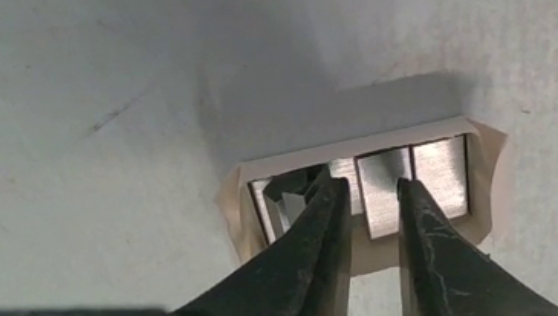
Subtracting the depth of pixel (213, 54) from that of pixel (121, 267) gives 1.3 in.
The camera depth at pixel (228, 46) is 5.4 in.
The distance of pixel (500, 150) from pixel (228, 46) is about 2.8 in.
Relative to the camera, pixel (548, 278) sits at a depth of 7.5 in.
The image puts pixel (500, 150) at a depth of 6.1 in.
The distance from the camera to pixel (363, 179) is 6.1 in.
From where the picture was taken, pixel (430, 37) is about 5.5 in away.
